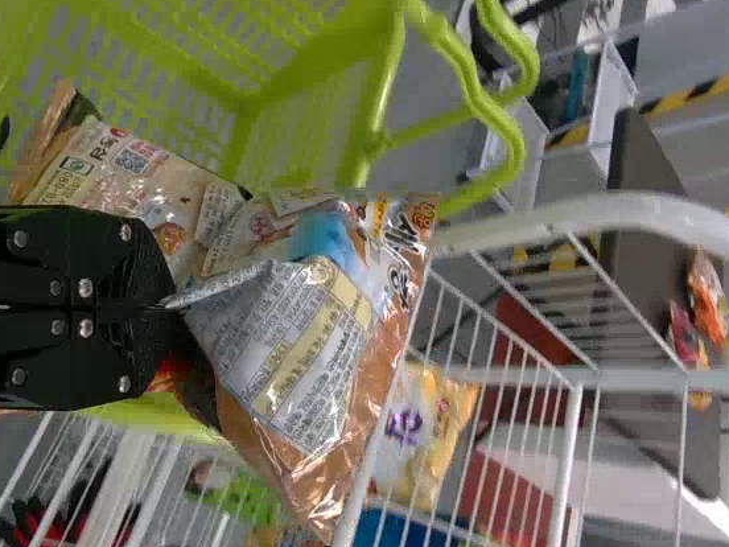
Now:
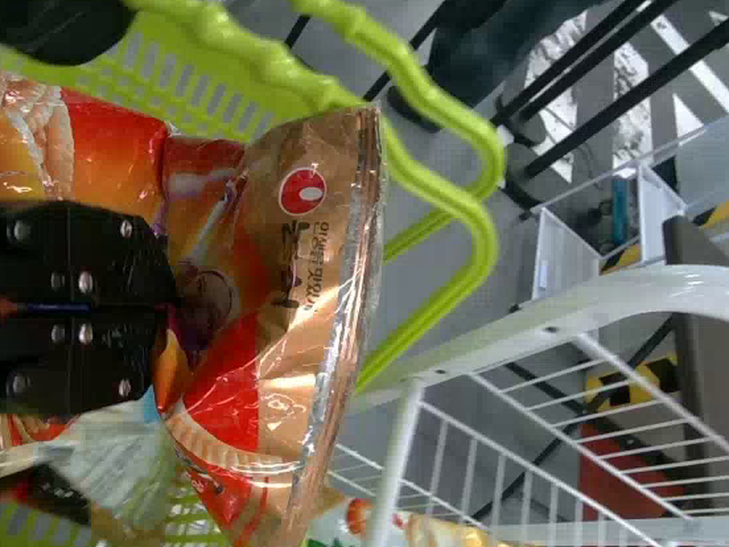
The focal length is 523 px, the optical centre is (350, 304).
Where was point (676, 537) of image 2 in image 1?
[585, 382]
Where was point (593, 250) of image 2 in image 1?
[543, 124]
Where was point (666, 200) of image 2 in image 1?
[622, 84]
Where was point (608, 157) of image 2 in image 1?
[575, 25]
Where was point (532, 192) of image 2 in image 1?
[497, 56]
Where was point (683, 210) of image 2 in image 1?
[634, 96]
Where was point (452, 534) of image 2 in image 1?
[414, 372]
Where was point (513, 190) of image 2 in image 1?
[478, 51]
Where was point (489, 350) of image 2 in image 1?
[494, 238]
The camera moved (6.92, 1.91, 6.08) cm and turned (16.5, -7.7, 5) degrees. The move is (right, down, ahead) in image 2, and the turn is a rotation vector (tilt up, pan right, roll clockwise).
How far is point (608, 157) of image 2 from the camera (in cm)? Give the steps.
Same point in image 1: (575, 25)
Lens distortion: small
Corrected for the turn = (575, 25) rotated by (-16.5, 7.7, -5) degrees = (615, 166)
Shift in y = 166 - 157 = 9 px, too small to triangulate
Depth by eye ≈ 288.2 cm
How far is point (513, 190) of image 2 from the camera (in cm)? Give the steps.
Same point in image 1: (478, 51)
Lens distortion: small
Corrected for the turn = (478, 51) rotated by (-16.5, 7.7, -5) degrees = (525, 200)
Shift in x = 525 - 513 = 12 px
Pixels from centre = 525 - 350 = 175 px
Depth = (focal length × move right - pixels from centre × move ahead) / shift = (523 × 6.92 - 175 × 6.08) / 12 = (3619.16 - 1064) / 12 = 2555.16 / 12 = 212.9 cm
